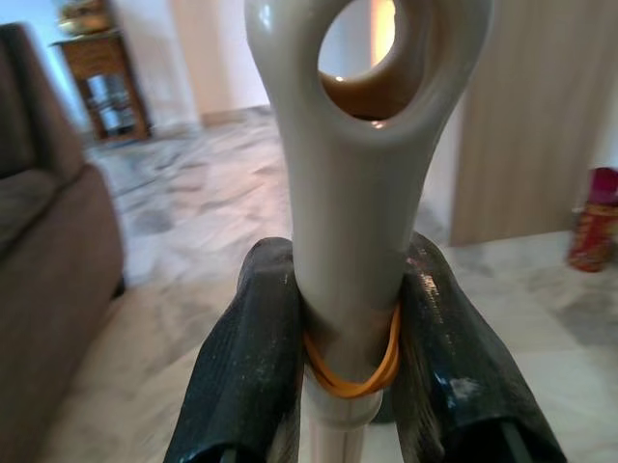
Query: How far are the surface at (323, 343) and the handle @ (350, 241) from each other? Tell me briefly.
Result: Best guess: 2.4 cm.
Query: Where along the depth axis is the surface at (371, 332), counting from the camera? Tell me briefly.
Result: I'd estimate 7.4 cm.
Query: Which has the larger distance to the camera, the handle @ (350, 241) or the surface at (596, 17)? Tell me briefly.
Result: The surface at (596, 17) is more distant.
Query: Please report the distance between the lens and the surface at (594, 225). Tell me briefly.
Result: It's 113.7 cm away.
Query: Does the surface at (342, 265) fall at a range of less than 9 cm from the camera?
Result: Yes.
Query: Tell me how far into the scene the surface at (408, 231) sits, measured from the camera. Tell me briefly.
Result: Estimated at 7.0 cm.
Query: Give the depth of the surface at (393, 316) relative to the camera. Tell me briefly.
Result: Depth: 7.4 cm.
